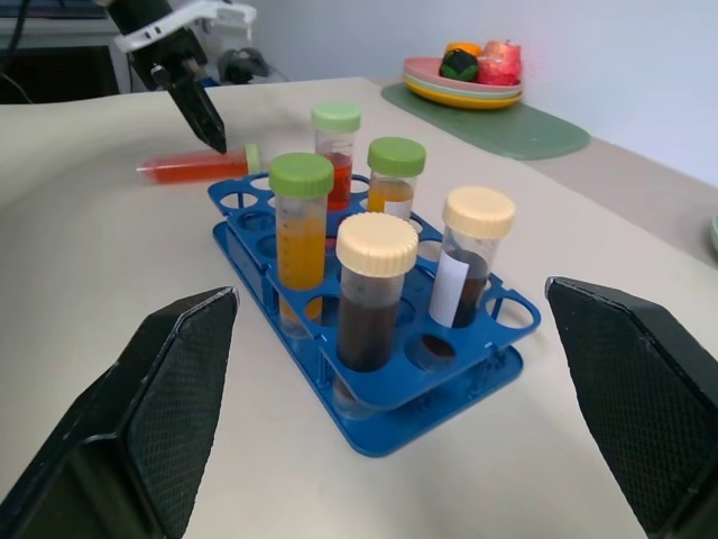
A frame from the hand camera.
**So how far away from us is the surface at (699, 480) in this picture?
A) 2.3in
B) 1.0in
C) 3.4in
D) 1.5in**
A

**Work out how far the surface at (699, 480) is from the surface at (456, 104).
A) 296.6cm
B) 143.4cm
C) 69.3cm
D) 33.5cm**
C

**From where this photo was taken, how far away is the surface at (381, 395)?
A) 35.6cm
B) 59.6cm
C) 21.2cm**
C

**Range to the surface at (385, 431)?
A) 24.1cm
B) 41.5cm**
A

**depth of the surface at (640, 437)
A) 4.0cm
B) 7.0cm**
B

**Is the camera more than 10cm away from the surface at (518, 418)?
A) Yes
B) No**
A

